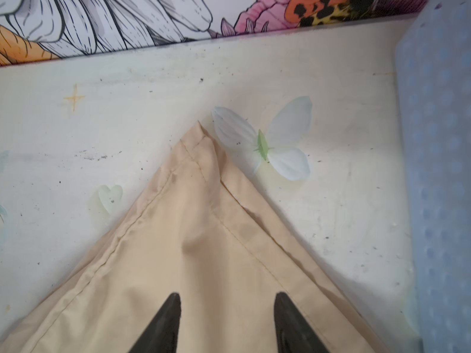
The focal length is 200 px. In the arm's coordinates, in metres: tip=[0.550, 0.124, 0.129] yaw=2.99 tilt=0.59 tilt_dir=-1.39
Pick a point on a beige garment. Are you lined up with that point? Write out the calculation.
Beige garment: at (215, 230)
Going straight down, the gripper lands at: (249, 252)
Error right in the picture ≈ -0.034 m
Error up in the picture ≈ 0.020 m
Picture right, in the arm's axes = (cos(yaw), sin(yaw)) = (cos(2.99), sin(2.99)) = (-0.989, 0.151)
Picture up, in the arm's axes = (-sin(yaw), cos(yaw)) = (-0.151, -0.989)
Move = error right × picture right + error up × picture up = -0.034 × (-0.989, 0.151) + 0.020 × (-0.151, -0.989) = (0.031, -0.025) m
New position = tip + move = (0.550, 0.124) + (0.031, -0.025) = (0.581, 0.099) m
Distance to move = √(0.031² + (-0.025)²) = 0.040 m
Lined up (within 0.02 m)? 0.040 ≥ 0.02, so no
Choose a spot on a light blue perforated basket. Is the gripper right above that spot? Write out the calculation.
Light blue perforated basket: at (458, 47)
Going straight down, the gripper lands at: (249, 252)
Error right in the picture ≈ 0.138 m
Error up in the picture ≈ 0.135 m
Picture right, in the arm's axes = (cos(yaw), sin(yaw)) = (cos(2.99), sin(2.99)) = (-0.989, 0.151)
Picture up, in the arm's axes = (-sin(yaw), cos(yaw)) = (-0.151, -0.989)
Move = error right × picture right + error up × picture up = 0.138 × (-0.989, 0.151) + 0.135 × (-0.151, -0.989) = (-0.157, -0.113) m
New position = tip + move = (0.550, 0.124) + (-0.157, -0.113) = (0.393, 0.011) m
Distance to move = √((-0.157)² + (-0.113)²) = 0.193 m
Lined up (within 0.02 m)? 0.193 ≥ 0.02, so no
